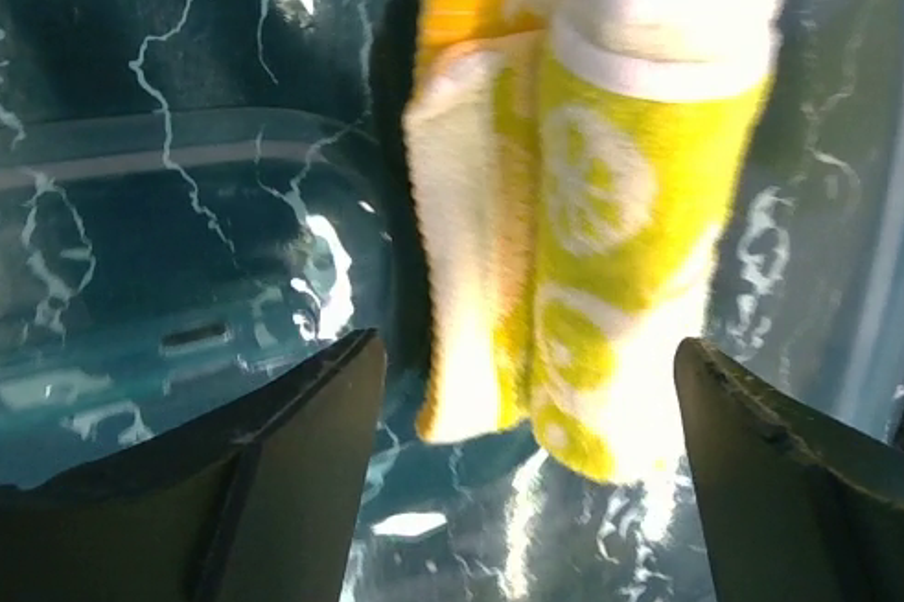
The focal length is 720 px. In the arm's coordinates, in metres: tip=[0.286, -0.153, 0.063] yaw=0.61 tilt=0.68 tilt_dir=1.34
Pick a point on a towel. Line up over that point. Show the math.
Towel: pixel (584, 111)
Where the gripper would land: (454, 283)
Gap right in the image ≈ 0.017 m
Gap up in the image ≈ 0.047 m
Image right, in the arm's axes = (cos(yaw), sin(yaw)) = (cos(0.61), sin(0.61)) = (0.820, 0.573)
Image up, in the arm's axes = (-sin(yaw), cos(yaw)) = (-0.573, 0.820)
Move = gap right * image right + gap up * image up = 0.017 * (0.820, 0.573) + 0.047 * (-0.573, 0.820) = (-0.013, 0.048) m
Target = tip + move = (0.286, -0.153) + (-0.013, 0.048) = (0.273, -0.105) m
Length of the move = sqrt((-0.013)^2 + 0.048^2) = 0.050 m
Already lined up (within 0.02 m)? 0.050 >= 0.02, so no
